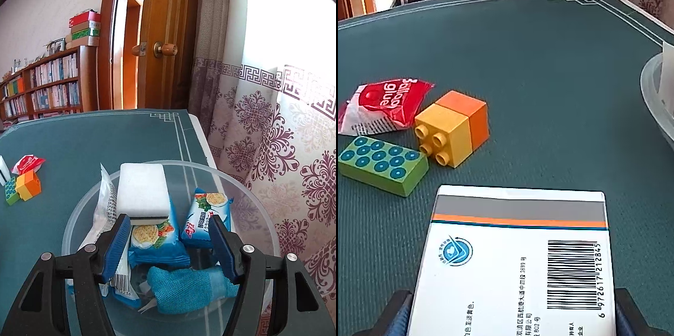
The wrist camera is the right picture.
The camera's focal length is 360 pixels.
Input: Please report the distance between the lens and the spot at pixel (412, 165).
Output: 8.8 in
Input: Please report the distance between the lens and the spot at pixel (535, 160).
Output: 9.7 in
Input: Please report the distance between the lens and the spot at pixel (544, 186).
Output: 9.0 in
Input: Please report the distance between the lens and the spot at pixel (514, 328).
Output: 3.9 in
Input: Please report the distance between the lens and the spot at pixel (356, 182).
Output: 9.3 in
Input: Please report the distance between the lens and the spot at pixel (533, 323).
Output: 3.9 in
